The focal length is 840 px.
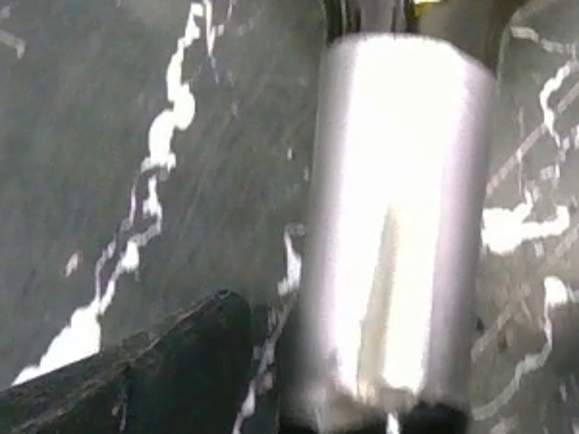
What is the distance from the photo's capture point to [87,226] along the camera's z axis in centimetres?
19.7

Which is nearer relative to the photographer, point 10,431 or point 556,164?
point 10,431

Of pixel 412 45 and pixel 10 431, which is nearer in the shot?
pixel 10 431

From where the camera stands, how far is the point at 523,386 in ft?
0.583

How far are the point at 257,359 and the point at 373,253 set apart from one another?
72 mm

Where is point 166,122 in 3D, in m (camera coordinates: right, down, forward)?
(-0.026, -0.021, 0.197)

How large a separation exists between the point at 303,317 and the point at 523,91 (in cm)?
8.9

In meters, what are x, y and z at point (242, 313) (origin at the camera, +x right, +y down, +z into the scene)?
(-0.007, 0.017, 0.153)

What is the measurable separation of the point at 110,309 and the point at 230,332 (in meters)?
0.057

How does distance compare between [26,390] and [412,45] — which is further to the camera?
[412,45]

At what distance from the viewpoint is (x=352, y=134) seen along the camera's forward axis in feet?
0.415

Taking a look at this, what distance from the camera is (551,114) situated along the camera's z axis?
0.184 metres

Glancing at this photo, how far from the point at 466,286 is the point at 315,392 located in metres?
0.027

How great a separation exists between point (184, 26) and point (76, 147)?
0.036 metres

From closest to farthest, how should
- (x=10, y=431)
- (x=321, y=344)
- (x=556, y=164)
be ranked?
(x=10, y=431), (x=321, y=344), (x=556, y=164)

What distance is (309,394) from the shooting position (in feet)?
0.399

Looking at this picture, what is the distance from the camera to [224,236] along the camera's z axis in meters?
0.192

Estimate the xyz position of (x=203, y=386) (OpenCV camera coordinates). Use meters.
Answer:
(-0.012, 0.025, 0.131)

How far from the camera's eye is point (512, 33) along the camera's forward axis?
0.187m

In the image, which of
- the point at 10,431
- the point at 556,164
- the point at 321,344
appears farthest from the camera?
the point at 556,164

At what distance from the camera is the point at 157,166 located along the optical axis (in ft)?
0.643

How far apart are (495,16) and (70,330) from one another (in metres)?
0.116

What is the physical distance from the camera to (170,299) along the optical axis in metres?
0.192
